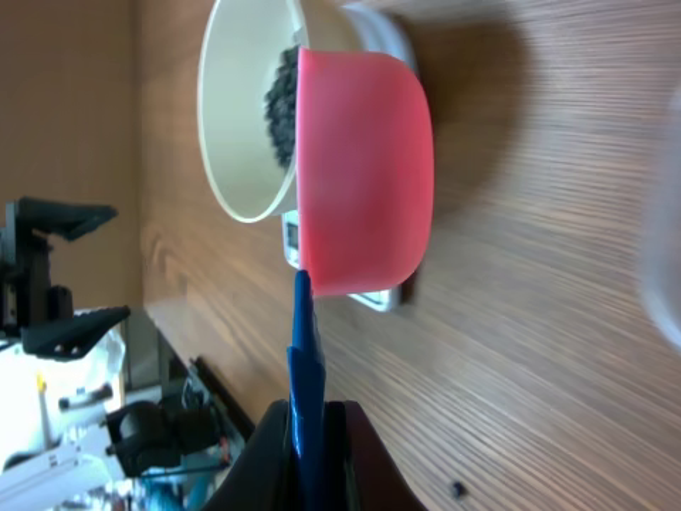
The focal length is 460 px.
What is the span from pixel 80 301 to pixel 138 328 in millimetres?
1399

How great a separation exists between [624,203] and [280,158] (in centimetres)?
25.0

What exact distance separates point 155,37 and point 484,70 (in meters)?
0.716

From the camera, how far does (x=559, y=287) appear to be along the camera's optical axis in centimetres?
25.4

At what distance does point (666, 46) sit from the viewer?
204 mm

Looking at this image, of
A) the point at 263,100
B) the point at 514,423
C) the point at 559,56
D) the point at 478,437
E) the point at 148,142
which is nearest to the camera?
the point at 559,56

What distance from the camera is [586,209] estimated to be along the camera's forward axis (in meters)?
0.239

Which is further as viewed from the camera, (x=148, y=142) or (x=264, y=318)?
(x=148, y=142)

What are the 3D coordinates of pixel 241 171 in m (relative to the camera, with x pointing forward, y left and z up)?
(0.379, 0.082, 0.070)

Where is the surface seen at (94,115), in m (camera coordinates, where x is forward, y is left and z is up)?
(0.925, 0.511, 0.290)

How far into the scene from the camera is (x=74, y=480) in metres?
0.525

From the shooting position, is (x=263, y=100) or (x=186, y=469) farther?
(x=186, y=469)

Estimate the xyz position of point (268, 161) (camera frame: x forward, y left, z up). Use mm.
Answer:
(386, 61, 80)

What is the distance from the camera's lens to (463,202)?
30.0cm

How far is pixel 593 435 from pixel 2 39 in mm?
1059

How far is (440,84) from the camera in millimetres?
303

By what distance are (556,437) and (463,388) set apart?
6.6 centimetres

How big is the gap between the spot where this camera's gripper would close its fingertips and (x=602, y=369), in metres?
0.203

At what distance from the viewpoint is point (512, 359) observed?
283mm

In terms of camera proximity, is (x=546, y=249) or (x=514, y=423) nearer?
(x=546, y=249)

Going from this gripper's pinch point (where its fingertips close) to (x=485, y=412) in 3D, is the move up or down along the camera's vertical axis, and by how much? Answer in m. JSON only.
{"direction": "down", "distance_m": 0.068}

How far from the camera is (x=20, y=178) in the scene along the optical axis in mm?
879

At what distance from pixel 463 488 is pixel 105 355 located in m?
2.144

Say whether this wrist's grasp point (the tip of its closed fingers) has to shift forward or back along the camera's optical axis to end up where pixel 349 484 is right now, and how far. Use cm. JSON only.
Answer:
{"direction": "back", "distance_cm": 2.9}

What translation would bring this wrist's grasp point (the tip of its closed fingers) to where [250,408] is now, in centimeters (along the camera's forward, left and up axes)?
(52.9, 11.9, -17.4)

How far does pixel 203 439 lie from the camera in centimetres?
61.9

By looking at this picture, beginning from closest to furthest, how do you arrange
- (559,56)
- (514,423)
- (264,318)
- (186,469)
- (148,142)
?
(559,56) → (514,423) → (264,318) → (186,469) → (148,142)
